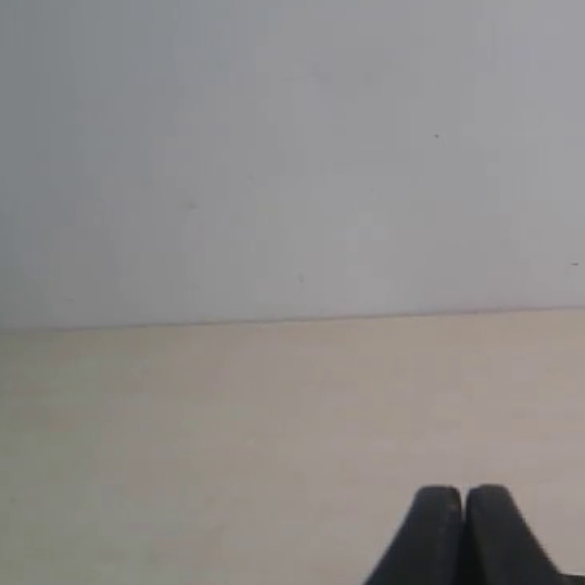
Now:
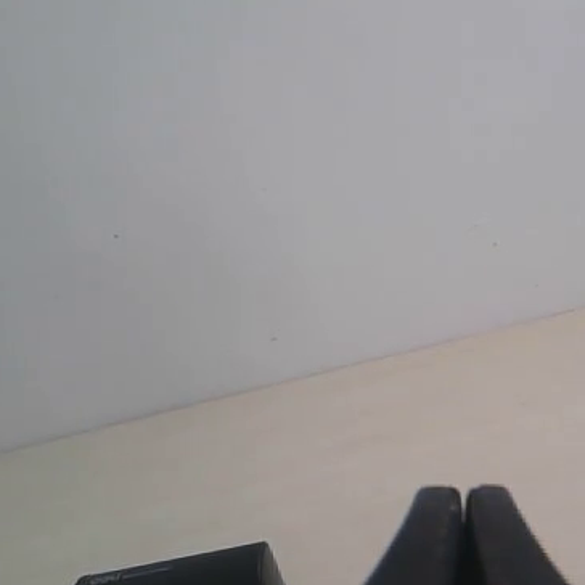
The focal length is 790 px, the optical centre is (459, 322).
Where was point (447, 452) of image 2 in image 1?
out of view
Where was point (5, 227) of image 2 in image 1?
[332, 105]
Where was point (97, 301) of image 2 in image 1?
[407, 191]
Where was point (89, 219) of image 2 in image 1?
[413, 108]
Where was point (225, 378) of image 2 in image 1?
[517, 284]
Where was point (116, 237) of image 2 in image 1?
[437, 130]
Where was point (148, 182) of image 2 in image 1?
[481, 76]
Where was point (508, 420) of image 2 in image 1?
out of view
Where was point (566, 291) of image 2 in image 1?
out of view
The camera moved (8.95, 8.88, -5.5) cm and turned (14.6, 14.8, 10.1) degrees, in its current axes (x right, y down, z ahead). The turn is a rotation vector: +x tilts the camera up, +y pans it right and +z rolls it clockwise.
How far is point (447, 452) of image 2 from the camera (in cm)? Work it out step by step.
In image 1: out of view, so can't triangulate
Estimated depth ≈ 53.9 cm
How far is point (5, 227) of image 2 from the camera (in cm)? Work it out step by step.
In image 1: (332, 105)
Lens distortion: too large to triangulate
Estimated depth ≈ 59.1 cm
